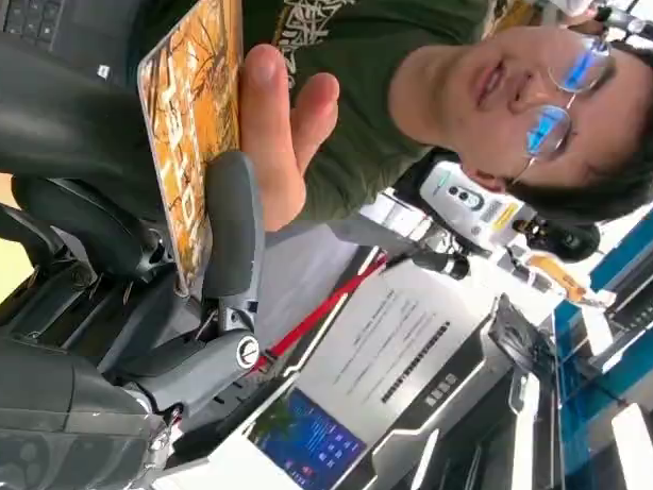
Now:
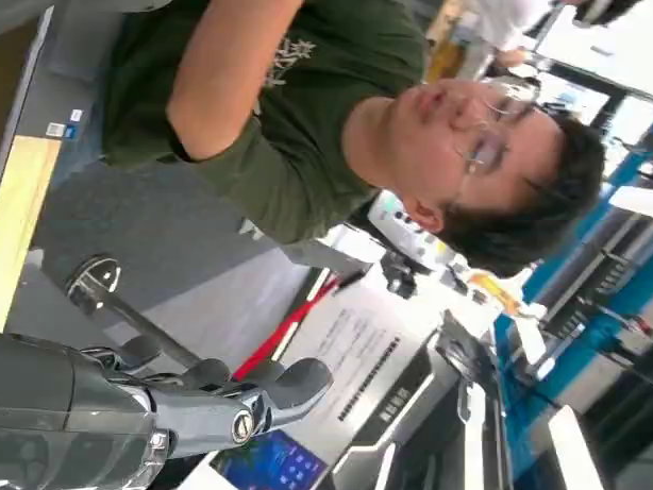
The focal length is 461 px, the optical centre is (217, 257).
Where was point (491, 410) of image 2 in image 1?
[547, 402]
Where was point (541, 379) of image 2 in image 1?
[605, 373]
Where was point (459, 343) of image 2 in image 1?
[515, 330]
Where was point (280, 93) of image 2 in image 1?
[320, 47]
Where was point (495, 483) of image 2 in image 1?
[545, 476]
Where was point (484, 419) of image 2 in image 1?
[537, 410]
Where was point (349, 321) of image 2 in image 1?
[397, 302]
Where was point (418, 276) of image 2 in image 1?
[472, 257]
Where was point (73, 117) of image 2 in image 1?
[101, 73]
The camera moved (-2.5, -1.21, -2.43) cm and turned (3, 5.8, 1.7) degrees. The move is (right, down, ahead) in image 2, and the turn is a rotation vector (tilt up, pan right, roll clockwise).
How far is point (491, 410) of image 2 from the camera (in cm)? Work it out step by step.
Match in image 1: (547, 402)
Lens distortion: small
With the camera's turn undone = (547, 402) rotated by (-3, -5.8, -1.7) degrees = (490, 410)
Disparity in x = 490 - 491 = -1 px, too small to triangulate
Estimated depth ≈ 419.1 cm
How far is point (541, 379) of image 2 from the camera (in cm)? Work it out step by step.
Match in image 1: (605, 373)
Lens distortion: small
With the camera's turn undone = (605, 373) rotated by (-3, -5.8, -1.7) degrees = (539, 379)
Disparity in x = 539 - 541 = -2 px, too small to triangulate
Estimated depth ≈ 385.8 cm
